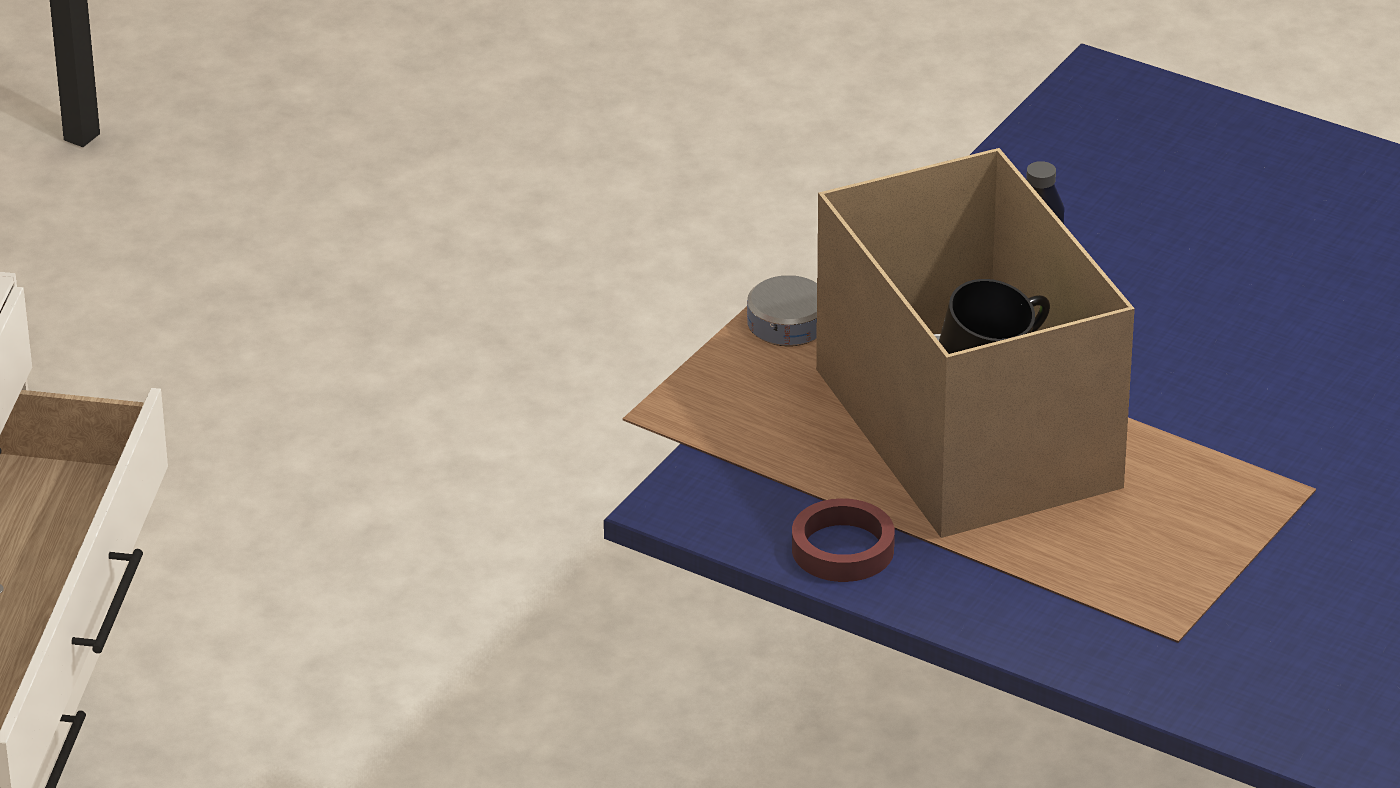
Measured from the camera, the can near x=783, y=310 is 5.03 m away.
Between the spot at x=1022, y=410 and the spot at x=287, y=728, the more distant from the lens is the spot at x=287, y=728.
The distance from the camera to the spot at x=66, y=236 is 6.61 m.
